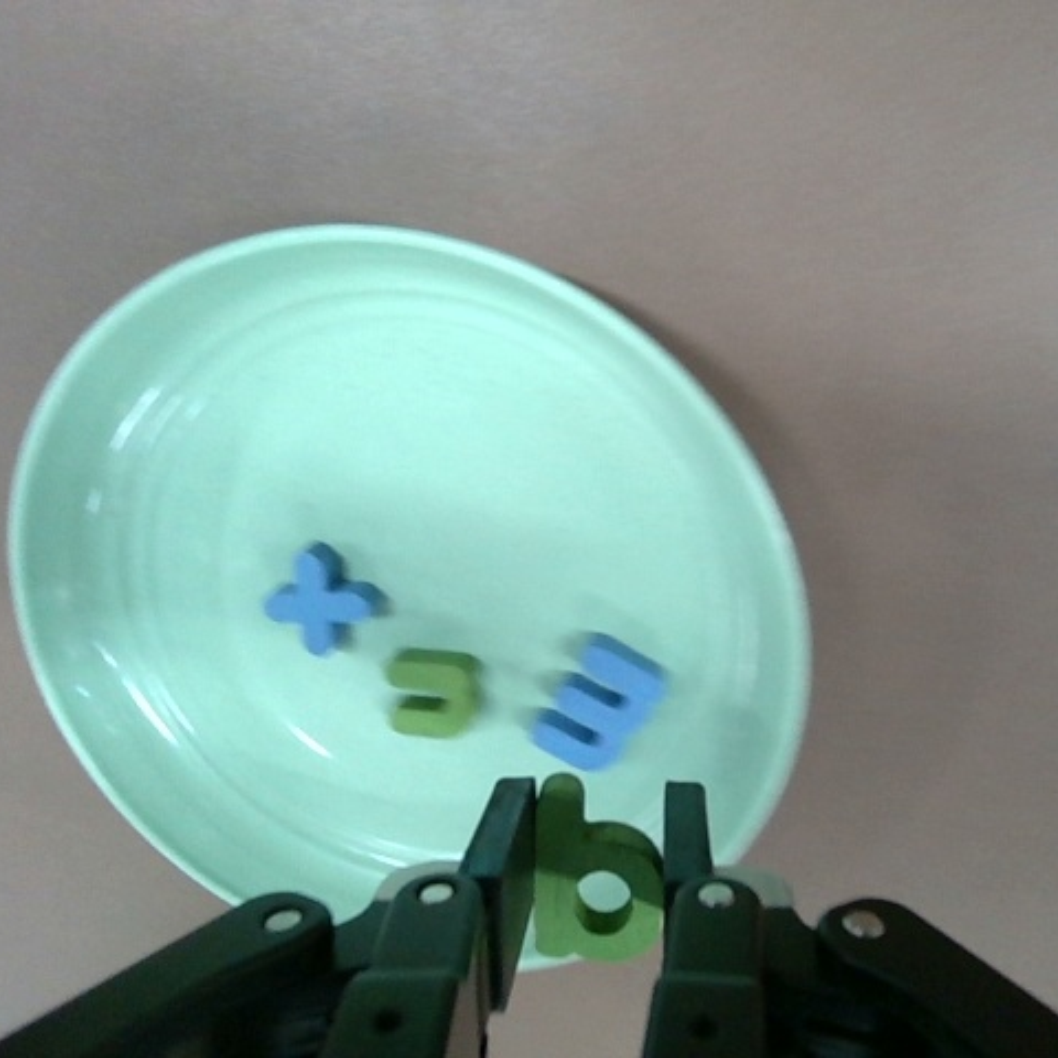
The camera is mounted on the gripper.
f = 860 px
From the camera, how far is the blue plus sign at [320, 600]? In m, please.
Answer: 0.225 m.
